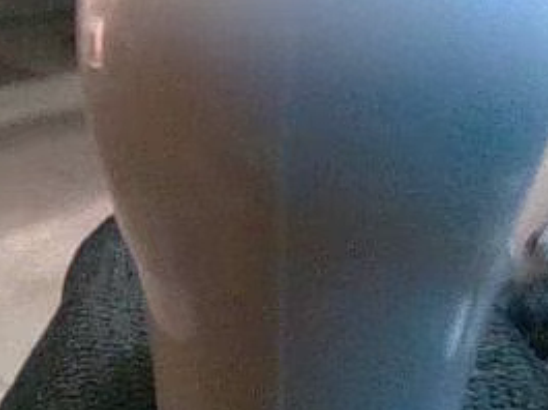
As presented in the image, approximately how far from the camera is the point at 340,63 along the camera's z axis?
0.053m

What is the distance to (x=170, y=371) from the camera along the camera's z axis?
0.057m

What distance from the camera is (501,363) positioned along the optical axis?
6.7cm

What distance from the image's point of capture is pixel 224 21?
0.053m

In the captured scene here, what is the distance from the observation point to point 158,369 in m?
0.059

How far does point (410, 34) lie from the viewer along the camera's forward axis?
0.053 meters

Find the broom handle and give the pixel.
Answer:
[333,150]
